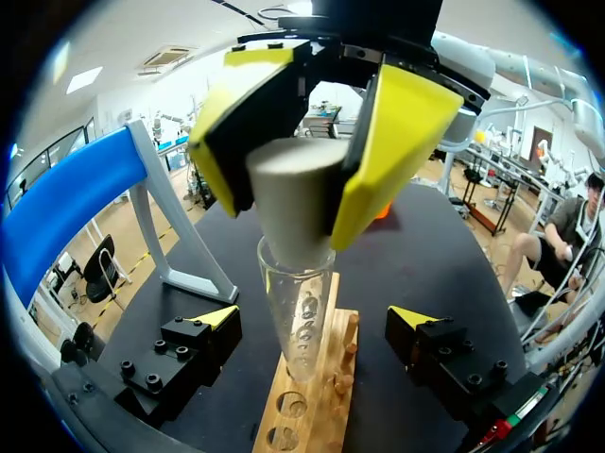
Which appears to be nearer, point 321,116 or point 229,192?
point 229,192

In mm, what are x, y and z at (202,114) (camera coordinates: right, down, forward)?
(-44, -49, 60)

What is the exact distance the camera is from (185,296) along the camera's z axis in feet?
0.894

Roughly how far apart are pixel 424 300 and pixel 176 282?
405mm

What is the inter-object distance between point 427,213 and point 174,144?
336.9 cm

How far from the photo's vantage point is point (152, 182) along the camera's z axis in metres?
0.157

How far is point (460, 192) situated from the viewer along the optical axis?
7.870 ft

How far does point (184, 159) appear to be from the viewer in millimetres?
3853

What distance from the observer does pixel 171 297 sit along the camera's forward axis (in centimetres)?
26.9

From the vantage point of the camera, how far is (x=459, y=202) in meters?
1.868

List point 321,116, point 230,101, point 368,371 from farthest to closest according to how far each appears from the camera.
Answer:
point 321,116 → point 368,371 → point 230,101

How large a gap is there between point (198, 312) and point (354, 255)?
0.907 ft

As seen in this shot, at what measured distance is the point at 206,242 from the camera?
0.385 meters

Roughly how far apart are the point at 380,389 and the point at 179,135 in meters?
3.708

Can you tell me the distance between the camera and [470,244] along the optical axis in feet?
1.159

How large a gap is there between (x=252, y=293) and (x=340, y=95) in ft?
16.638

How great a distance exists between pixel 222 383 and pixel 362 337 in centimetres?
18.5

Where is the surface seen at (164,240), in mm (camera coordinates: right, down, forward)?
(-1504, 39, 1652)

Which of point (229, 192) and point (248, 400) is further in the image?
point (248, 400)

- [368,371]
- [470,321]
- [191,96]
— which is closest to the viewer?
[368,371]

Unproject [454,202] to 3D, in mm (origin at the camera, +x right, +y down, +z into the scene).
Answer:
(1642, -393, 1881)

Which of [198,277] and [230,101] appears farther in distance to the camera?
[198,277]

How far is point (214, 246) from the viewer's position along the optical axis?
0.373 meters
